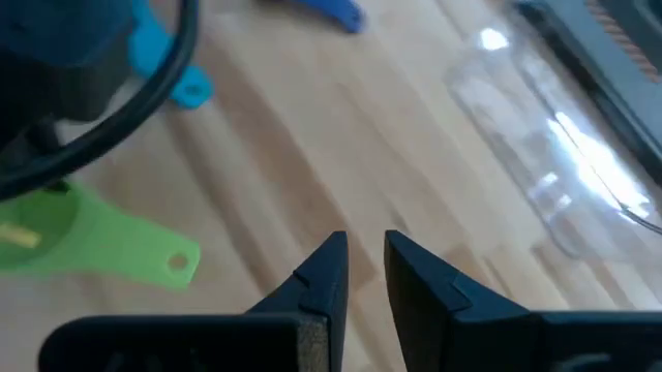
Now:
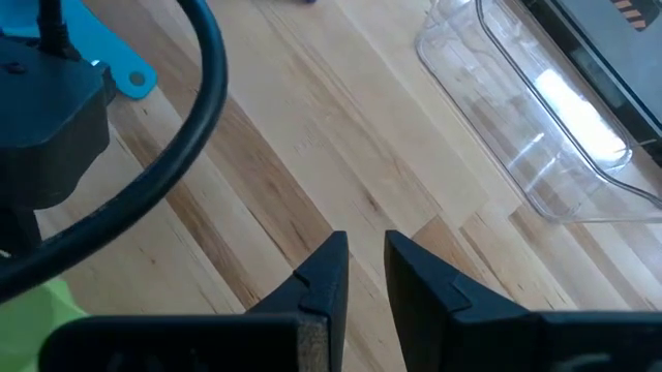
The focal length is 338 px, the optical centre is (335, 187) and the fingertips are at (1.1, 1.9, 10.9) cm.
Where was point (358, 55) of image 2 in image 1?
[396, 86]
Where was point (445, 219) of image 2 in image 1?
[470, 247]
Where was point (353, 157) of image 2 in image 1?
[388, 181]
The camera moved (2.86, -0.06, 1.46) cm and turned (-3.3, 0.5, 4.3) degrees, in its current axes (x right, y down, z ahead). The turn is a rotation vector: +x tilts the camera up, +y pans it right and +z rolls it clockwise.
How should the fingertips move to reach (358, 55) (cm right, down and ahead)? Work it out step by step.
Match in image 1: (396, 86)
Lens distortion: small
Without the rotation = (396, 86) rotated by (3.3, -0.5, -4.3) degrees = (386, 60)
Shift in x = 386 − 358 = 28 px
Pixels from centre = 386 − 335 = 51 px
Depth = (focal length × move right − pixels from centre × move ahead) / shift = (338 × 2.86 − 51 × 1.46) / 28 = (966.68 − 74.46) / 28 = 892.22 / 28 = 31.9 cm
Right of the camera = (x − centre x) × depth / focal length = (358 − 335) × 31.9 / 338 = 2.2 cm
Down from the camera = (y − centre y) × depth / focal length = (55 − 187) × 31.9 / 338 = -12.5 cm
From the fingertips = (right, down, depth) − fingertips = (2.2, -12.5, 31.9) − (1.1, 1.9, 10.9) = (1.1, -14.4, 21.0) cm
Between the fingers? no
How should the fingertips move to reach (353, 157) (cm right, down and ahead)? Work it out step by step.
Match in image 1: (388, 181)
Lens distortion: small
Without the rotation = (388, 181) rotated by (3.3, -0.5, -4.3) degrees = (384, 158)
Shift in x = 384 − 353 = 31 px
Pixels from centre = 384 − 335 = 49 px
Depth = (focal length × move right − pixels from centre × move ahead) / shift = (338 × 2.86 − 49 × 1.46) / 31 = (966.68 − 71.54) / 31 = 895.14 / 31 = 28.9 cm
Right of the camera = (x − centre x) × depth / focal length = (353 − 335) × 28.9 / 338 = 1.5 cm
Down from the camera = (y − centre y) × depth / focal length = (157 − 187) × 28.9 / 338 = -2.6 cm
From the fingertips = (right, down, depth) − fingertips = (1.5, -2.6, 28.9) − (1.1, 1.9, 10.9) = (0.4, -4.5, 18.0) cm
Between the fingers? no
